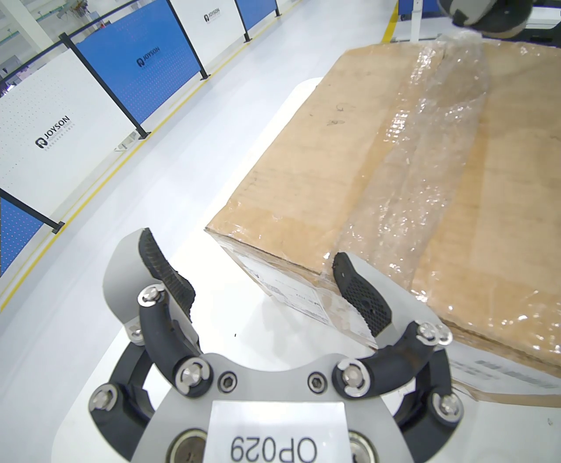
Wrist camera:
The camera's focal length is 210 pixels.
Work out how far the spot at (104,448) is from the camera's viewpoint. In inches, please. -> 9.0
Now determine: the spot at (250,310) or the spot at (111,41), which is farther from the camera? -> spot at (111,41)
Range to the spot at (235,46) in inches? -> 134.4
